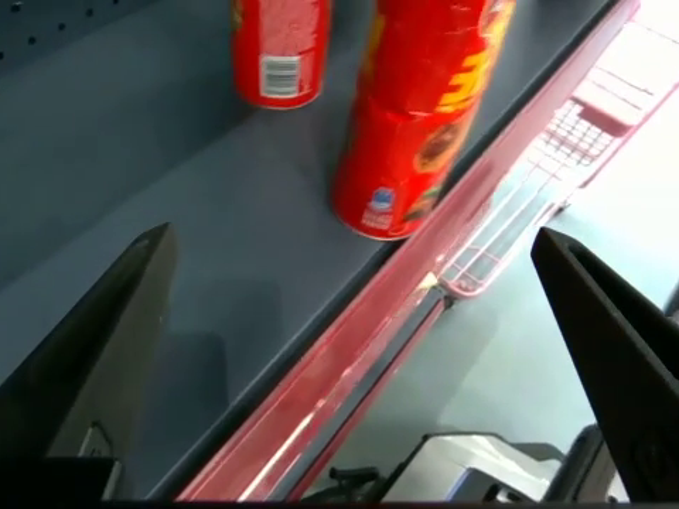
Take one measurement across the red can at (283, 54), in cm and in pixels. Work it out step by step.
Physical size ≈ 6.3 cm
Opposite edges: (232, 54), (326, 54)
Apparent size = 326 - 232 = 94 px
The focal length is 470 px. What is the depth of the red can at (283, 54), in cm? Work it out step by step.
Depth = focal length × physical size / apparent size = 470 × 6.3 / 94 = 31.5 cm
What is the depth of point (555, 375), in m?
1.290
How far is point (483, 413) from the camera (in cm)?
119.7
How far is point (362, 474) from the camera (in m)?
1.005
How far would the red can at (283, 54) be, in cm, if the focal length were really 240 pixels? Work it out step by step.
Depth = focal length × physical size / apparent size = 240 × 6.3 / 94 = 16.1 cm
